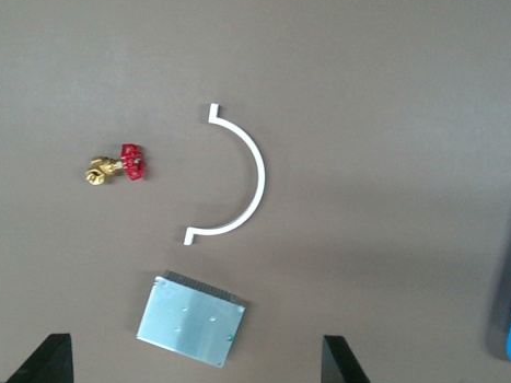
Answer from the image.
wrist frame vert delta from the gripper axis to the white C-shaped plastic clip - Up 0.13 m.
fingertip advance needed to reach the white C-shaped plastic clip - 0.43 m.
